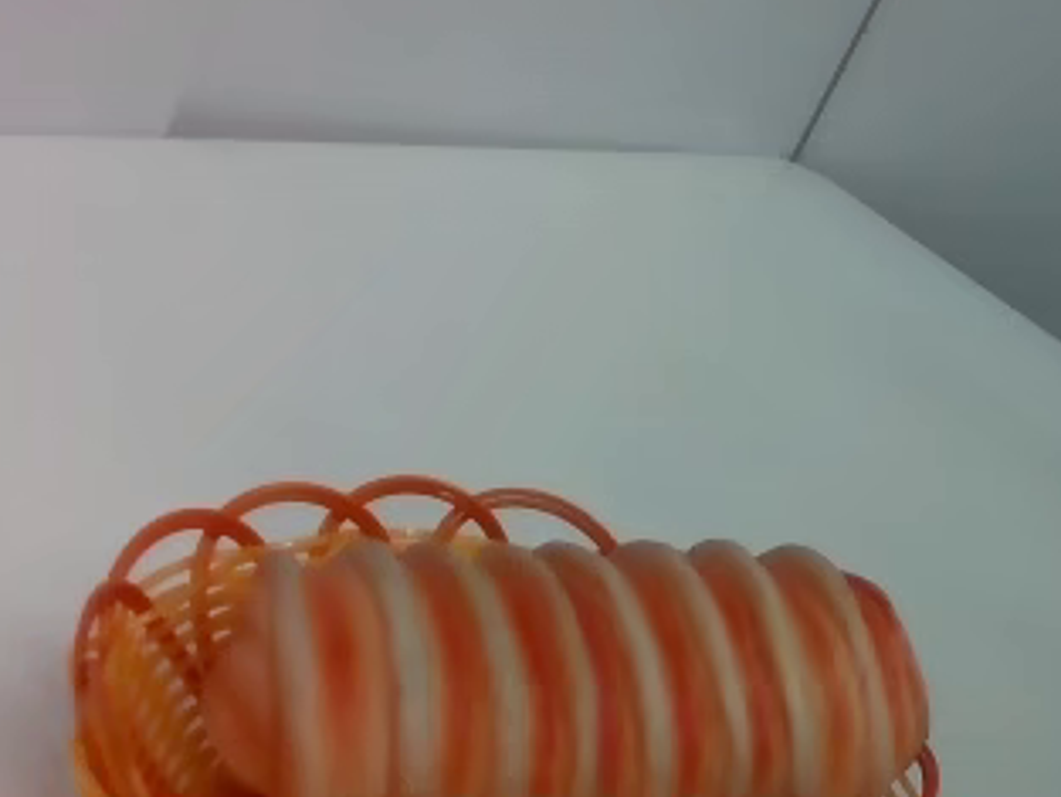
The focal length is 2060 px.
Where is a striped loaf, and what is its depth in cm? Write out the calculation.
Pixel: (649, 696)
Edge pixels: (205, 694), (923, 701)
Size in the image = sqrt((923 - 205)^2 + (701 - 694)^2) = 718 px
Actual size: about 14.0 cm
Distance = focal length * actual size / size in the image = 2060 * 14.0 / 718 = 40.2 cm
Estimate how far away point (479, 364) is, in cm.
59.7
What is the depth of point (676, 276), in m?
0.74
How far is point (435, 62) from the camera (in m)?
0.70
